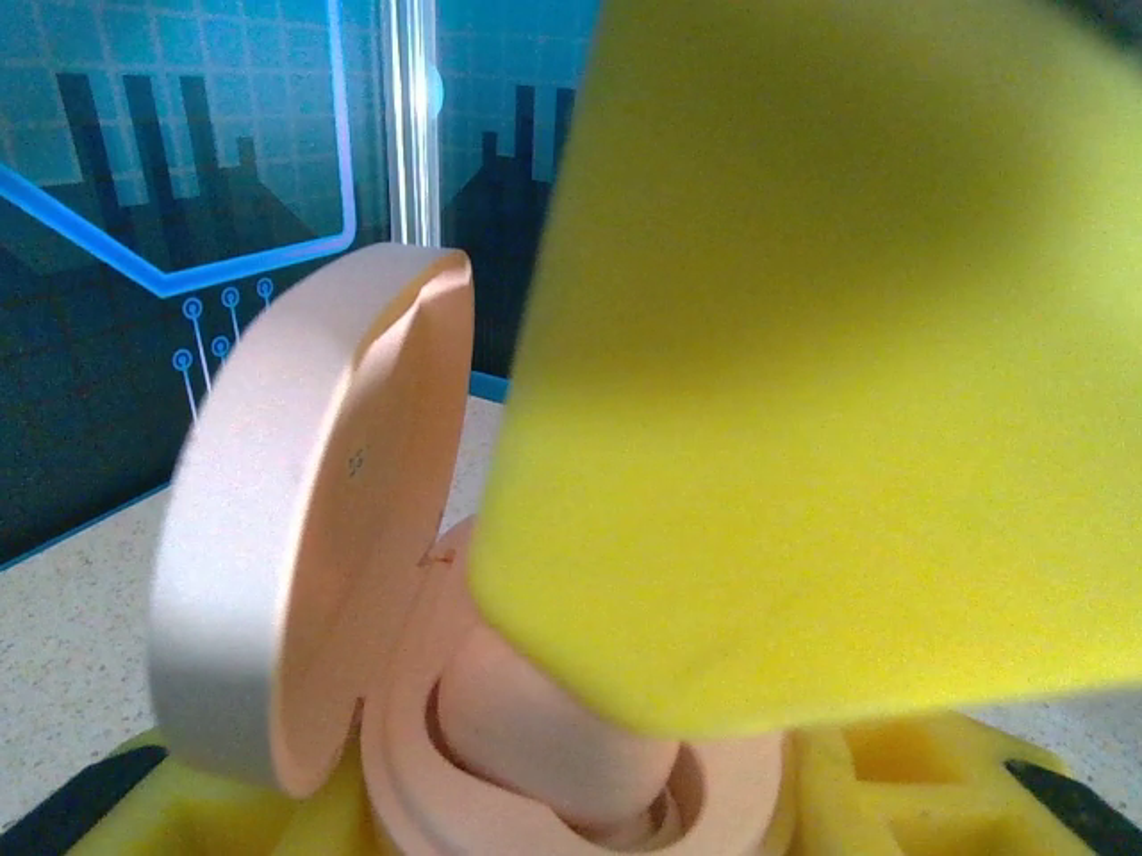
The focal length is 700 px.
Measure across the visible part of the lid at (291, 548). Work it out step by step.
Physical size ≈ 4.3 cm
Edge pixels: (224, 772), (384, 245)
Apparent size = √((384 − 224)² + (772 − 245)²) = 551 px
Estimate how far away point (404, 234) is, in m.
0.738
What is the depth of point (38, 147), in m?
0.437
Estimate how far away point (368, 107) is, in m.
0.669
